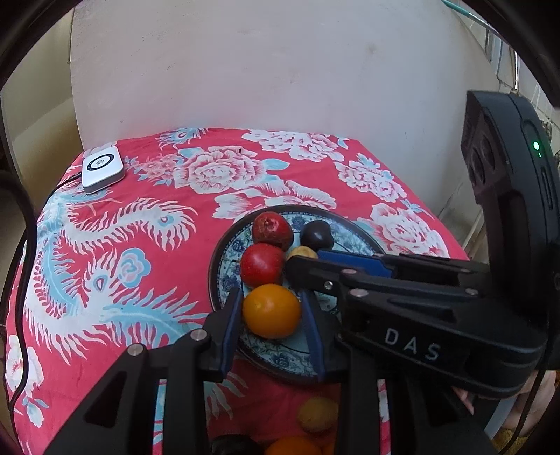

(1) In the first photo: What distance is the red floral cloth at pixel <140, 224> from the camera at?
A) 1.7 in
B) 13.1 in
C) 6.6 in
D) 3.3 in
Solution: C) 6.6 in
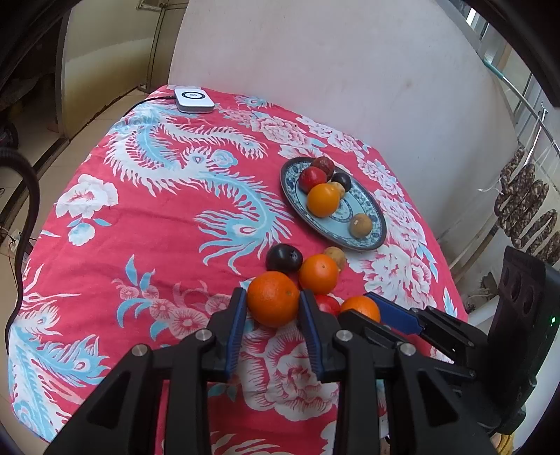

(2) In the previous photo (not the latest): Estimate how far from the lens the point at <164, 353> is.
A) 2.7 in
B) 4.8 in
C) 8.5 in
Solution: A) 2.7 in
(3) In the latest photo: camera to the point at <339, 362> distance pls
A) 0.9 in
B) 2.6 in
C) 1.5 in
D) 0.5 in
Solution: B) 2.6 in
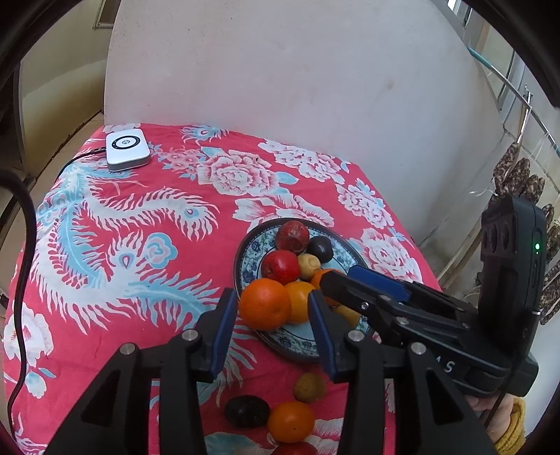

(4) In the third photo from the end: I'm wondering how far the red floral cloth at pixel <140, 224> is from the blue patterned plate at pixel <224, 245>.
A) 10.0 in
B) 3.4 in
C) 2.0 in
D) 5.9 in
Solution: B) 3.4 in
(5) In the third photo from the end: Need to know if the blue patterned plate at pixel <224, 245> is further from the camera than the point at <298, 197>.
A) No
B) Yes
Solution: A) No
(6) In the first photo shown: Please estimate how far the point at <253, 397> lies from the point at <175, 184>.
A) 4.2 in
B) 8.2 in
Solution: B) 8.2 in
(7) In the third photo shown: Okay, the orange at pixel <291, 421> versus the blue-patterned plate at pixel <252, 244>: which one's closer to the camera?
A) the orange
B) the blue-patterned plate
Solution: A) the orange
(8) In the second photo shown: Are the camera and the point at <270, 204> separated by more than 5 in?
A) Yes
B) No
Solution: A) Yes
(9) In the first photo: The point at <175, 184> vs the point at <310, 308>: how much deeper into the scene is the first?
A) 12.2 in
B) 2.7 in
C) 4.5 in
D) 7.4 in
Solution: C) 4.5 in
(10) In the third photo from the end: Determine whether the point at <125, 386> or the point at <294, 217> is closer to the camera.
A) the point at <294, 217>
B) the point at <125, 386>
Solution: B) the point at <125, 386>
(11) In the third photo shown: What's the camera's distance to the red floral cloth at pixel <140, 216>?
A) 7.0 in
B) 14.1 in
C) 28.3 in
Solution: A) 7.0 in
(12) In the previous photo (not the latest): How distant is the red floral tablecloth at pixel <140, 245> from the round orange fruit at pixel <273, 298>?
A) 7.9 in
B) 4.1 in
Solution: B) 4.1 in
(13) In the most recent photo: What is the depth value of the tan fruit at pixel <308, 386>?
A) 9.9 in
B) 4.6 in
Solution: B) 4.6 in
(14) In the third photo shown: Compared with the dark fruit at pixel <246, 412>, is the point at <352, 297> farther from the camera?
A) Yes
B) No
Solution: A) Yes
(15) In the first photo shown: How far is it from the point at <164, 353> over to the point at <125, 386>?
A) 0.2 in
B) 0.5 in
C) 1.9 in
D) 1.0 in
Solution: D) 1.0 in
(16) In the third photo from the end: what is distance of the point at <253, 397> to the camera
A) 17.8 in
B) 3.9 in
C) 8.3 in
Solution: B) 3.9 in
